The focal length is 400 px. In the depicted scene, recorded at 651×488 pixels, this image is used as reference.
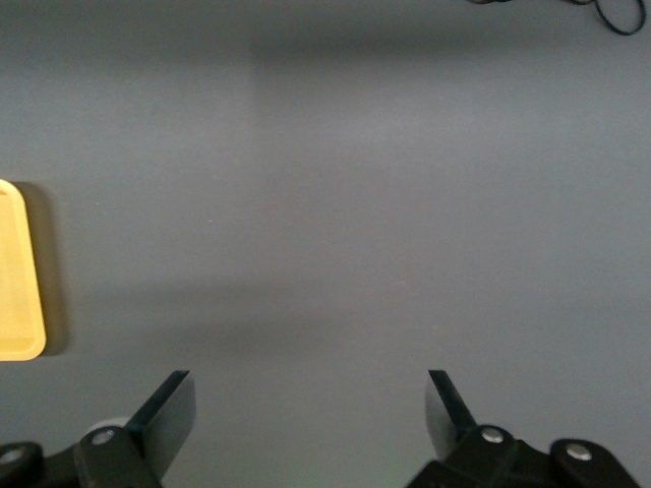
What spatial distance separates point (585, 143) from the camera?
539 mm

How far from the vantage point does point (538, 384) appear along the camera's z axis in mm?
606

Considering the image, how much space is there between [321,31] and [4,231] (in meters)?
0.528

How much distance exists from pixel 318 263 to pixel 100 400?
409 mm

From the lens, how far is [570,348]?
0.595m

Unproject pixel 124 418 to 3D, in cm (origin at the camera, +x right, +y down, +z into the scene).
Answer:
(-32.1, 27.3, 61.5)

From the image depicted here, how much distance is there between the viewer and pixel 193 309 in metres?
0.583

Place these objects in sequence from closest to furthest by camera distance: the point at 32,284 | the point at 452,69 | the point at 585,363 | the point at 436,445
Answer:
the point at 436,445 < the point at 452,69 < the point at 32,284 < the point at 585,363

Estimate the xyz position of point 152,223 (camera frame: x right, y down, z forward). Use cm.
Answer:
(-25.1, -3.2, 55.9)

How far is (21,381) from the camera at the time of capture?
1.987 feet

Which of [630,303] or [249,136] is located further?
[630,303]

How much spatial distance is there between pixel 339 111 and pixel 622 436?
2.204ft

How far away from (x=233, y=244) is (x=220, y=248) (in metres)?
0.020

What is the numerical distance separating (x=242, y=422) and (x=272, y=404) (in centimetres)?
5.8

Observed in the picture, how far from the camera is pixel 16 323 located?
58.5cm

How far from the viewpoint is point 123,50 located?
20.37 inches

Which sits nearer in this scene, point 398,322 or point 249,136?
point 249,136

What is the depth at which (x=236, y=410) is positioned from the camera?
0.614m

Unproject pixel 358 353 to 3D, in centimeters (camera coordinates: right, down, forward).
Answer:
(4.6, 16.3, 59.6)

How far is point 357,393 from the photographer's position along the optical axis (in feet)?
1.997

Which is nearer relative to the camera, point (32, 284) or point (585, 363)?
point (32, 284)

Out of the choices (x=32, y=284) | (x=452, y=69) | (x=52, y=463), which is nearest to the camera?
(x=52, y=463)

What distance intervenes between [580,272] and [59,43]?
790mm
